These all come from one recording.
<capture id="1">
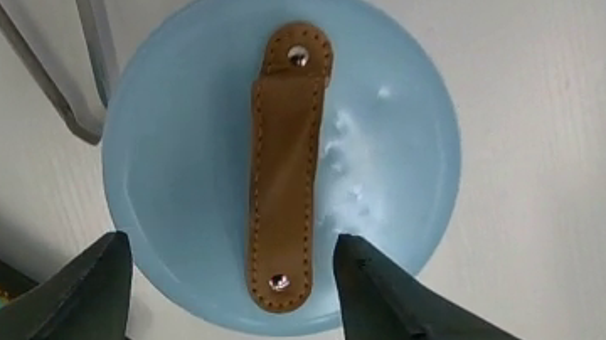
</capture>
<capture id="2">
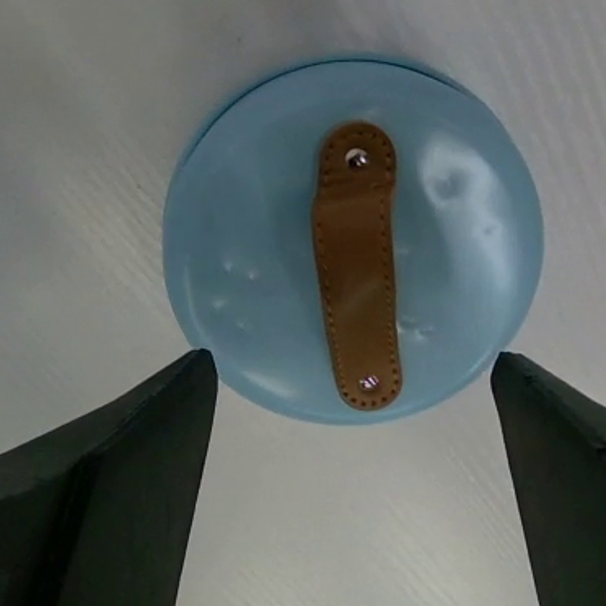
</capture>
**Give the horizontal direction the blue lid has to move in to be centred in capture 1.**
Right.

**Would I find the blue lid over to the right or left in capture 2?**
Right.

